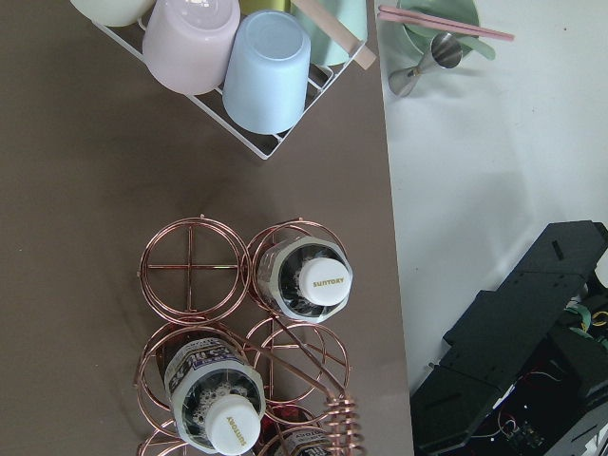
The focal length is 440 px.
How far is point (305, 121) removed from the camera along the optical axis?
0.508 meters

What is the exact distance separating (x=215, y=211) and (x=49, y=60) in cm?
21.7

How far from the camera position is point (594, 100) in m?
0.780

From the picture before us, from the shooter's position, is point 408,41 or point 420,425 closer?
point 420,425

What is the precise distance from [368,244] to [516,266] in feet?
0.951

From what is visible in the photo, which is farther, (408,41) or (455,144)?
(455,144)

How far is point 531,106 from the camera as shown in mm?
737

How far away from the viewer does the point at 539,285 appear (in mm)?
591

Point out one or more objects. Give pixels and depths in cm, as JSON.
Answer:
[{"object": "basket", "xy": [191, 261], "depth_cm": 46.2}, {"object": "tea", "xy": [313, 277], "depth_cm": 27.6}]

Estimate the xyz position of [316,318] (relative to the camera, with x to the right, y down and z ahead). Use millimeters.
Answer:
(9, 63, 314)

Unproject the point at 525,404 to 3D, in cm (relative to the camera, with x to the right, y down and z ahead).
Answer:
(30.5, 24.0, 60.8)

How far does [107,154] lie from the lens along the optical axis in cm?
44.4

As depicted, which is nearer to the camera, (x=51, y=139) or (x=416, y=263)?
(x=51, y=139)

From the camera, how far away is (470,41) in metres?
0.634

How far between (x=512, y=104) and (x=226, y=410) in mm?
684

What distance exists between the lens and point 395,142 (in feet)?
2.148

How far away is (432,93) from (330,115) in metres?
0.245

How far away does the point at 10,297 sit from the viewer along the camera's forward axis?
16.19 inches
